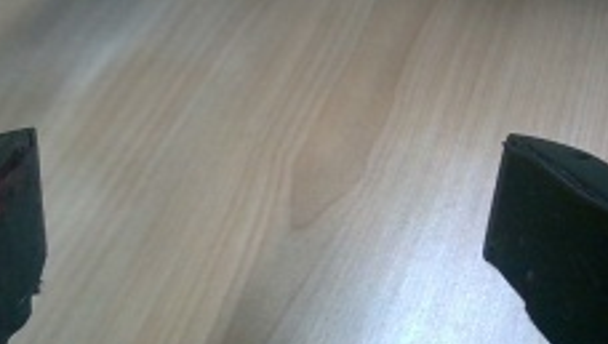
<question>What's the z-distance of the spot at pixel 564,305 from the camera?
(A) 47 mm
(B) 166 mm
(C) 89 mm
(D) 311 mm</question>
<answer>(C)</answer>
<question>please estimate depth for the spot at pixel 446,340
(A) 339 mm
(B) 185 mm</question>
<answer>(B)</answer>
<question>farther from camera: the spot at pixel 473,209 than the spot at pixel 580,30?
(A) No
(B) Yes</question>
<answer>(A)</answer>
